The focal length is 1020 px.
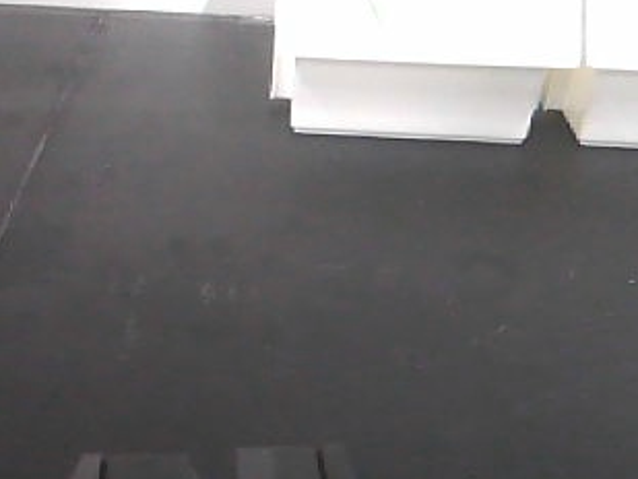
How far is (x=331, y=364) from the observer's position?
1.284 feet

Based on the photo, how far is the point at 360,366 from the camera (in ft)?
1.286

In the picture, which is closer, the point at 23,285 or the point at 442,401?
the point at 442,401

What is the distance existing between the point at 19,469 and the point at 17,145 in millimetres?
249

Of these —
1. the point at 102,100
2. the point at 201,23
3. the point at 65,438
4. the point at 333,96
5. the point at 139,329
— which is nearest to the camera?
the point at 65,438

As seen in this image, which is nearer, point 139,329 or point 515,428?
point 515,428

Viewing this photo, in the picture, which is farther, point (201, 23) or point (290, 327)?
point (201, 23)

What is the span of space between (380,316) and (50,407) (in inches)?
5.56

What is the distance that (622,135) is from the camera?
1.883 feet

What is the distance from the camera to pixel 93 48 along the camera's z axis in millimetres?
660

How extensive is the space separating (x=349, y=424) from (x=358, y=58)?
0.741ft

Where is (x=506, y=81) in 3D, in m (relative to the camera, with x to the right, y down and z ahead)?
(0.096, -0.081, 0.545)

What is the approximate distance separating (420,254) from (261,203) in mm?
82

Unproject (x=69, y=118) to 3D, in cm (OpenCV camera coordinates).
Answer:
(-14.0, -6.8, 56.7)

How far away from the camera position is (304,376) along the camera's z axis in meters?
0.383

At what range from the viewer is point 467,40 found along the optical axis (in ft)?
1.772

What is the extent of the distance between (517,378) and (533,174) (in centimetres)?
17.6

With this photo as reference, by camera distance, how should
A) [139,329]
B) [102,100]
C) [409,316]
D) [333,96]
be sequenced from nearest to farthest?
[139,329]
[409,316]
[333,96]
[102,100]

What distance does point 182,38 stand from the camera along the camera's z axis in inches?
27.06

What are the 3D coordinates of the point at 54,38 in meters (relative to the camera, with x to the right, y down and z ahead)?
(-0.175, -0.134, 0.670)

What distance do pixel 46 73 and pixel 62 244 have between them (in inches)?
8.20

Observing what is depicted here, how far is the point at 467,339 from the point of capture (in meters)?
0.414

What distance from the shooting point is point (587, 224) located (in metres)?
0.504
